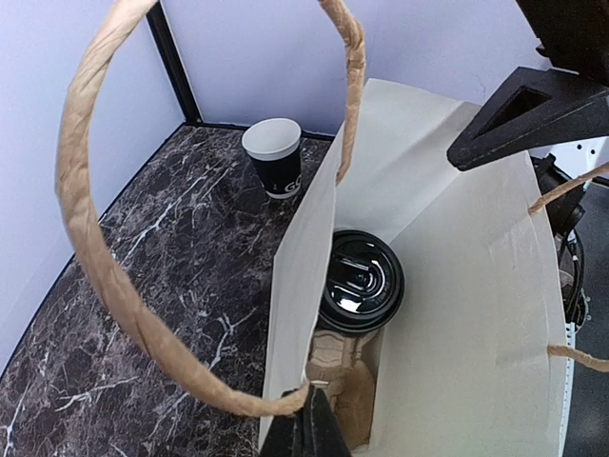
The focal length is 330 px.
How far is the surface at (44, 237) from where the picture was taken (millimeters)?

~490 millimeters.

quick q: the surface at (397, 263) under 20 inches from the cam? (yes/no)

Yes.

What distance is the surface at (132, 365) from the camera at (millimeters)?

~390 millimeters.

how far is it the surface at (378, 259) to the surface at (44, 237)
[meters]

~0.588 meters.

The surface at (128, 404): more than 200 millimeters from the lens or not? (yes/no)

Yes.

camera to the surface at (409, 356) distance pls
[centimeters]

~26.1 centimeters.

